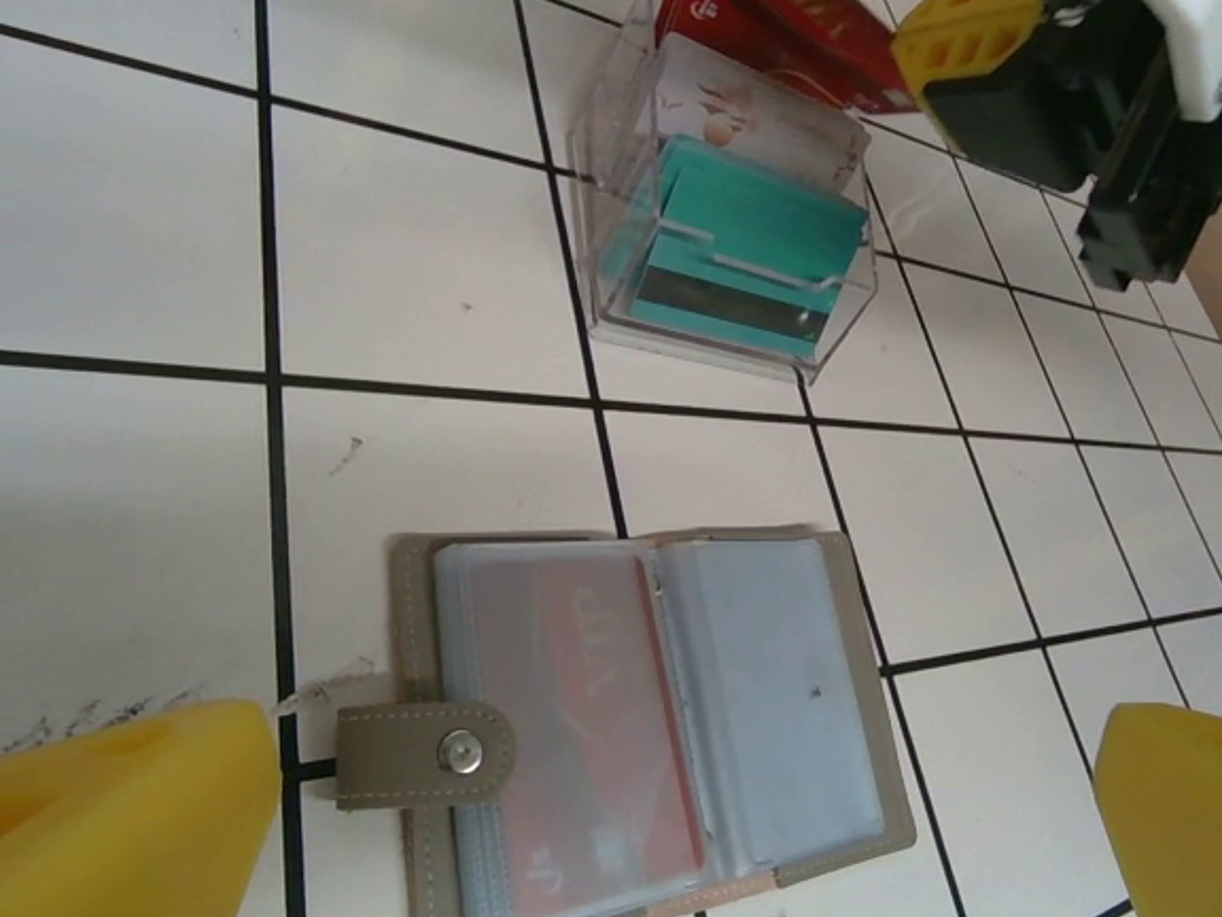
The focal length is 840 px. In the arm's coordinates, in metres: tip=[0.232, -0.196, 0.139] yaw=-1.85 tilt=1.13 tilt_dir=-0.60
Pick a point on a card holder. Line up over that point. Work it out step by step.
Card holder: at (650, 739)
Spot straight below the gripper: (353, 849)
Offset right in the picture ≈ 0.069 m
Offset up in the picture ≈ 0.030 m
Picture right, in the arm's axes = (cos(yaw), sin(yaw)) = (cos(-1.85), sin(-1.85)) = (-0.276, -0.961)
Picture up, in the arm's axes = (-sin(yaw), cos(yaw)) = (0.961, -0.276)
Move = offset right × picture right + offset up × picture up = 0.069 × (-0.276, -0.961) + 0.030 × (0.961, -0.276) = (0.010, -0.075) m
New position = tip + move = (0.232, -0.196) + (0.010, -0.075) = (0.242, -0.271) m
Distance to move = √(0.010² + (-0.075)²) = 0.076 m
Lined up before moving (within 0.02 m)? 0.076 ≥ 0.02, so no
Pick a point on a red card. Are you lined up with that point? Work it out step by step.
Red card: at (584, 739)
Spot straight below the gripper: (353, 849)
Offset right in the picture ≈ 0.049 m
Offset up in the picture ≈ 0.028 m
Picture right, in the arm's axes = (cos(yaw), sin(yaw)) = (cos(-1.85), sin(-1.85)) = (-0.276, -0.961)
Picture up, in the arm's axes = (-sin(yaw), cos(yaw)) = (0.961, -0.276)
Move = offset right × picture right + offset up × picture up = 0.049 × (-0.276, -0.961) + 0.028 × (0.961, -0.276) = (0.013, -0.055) m
New position = tip + move = (0.232, -0.196) + (0.013, -0.055) = (0.245, -0.251) m
Distance to move = √(0.013² + (-0.055)²) = 0.057 m
Lined up (within 0.02 m)? 0.057 ≥ 0.02, so no
